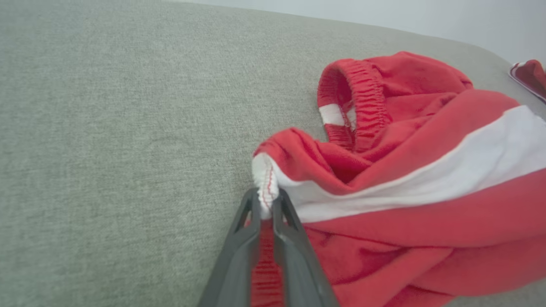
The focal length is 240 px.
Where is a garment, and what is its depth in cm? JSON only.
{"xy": [431, 193], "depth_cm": 10.8}
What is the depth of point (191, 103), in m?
0.152
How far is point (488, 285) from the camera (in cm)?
11.7
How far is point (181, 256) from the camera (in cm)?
10.2
